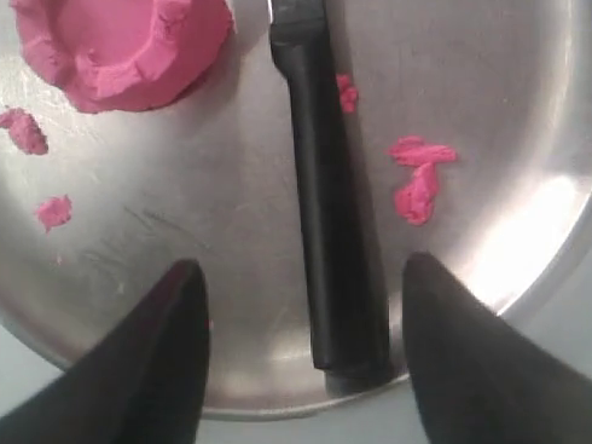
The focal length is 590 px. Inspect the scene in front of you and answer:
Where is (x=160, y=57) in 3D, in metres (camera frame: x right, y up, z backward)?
(-0.042, 0.050, -0.179)

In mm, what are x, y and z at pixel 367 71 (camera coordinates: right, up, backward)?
(25, 52, -206)

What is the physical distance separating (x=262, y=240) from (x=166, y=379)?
11.8 cm

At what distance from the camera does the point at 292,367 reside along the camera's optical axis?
0.692 feet

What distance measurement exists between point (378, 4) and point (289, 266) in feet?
0.319

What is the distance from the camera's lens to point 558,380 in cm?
7.7

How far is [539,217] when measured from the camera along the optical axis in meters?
0.199

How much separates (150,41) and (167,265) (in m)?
0.079

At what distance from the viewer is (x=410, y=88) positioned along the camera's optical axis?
204 mm

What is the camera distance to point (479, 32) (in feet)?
0.657

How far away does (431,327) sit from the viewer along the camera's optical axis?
3.88 inches

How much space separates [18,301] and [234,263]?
0.080 meters

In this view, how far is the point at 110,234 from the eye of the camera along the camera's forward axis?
8.53 inches

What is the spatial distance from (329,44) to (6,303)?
0.482ft

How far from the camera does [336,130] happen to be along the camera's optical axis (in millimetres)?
195

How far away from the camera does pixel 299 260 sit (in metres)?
0.211

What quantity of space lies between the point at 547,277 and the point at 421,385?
0.108 metres

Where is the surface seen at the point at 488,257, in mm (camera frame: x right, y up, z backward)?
(64, -11, -201)
